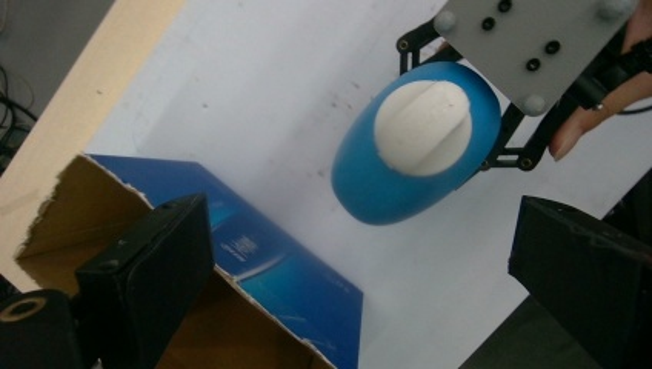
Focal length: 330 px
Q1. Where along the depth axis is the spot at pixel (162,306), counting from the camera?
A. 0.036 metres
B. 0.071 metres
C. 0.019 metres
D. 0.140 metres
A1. B

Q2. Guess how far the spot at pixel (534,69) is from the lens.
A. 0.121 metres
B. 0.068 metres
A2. A

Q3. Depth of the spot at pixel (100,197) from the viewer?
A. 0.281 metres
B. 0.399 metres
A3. A

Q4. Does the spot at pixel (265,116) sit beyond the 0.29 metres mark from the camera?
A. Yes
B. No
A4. A

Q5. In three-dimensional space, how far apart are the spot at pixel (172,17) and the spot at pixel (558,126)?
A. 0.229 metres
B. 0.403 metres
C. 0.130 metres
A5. B

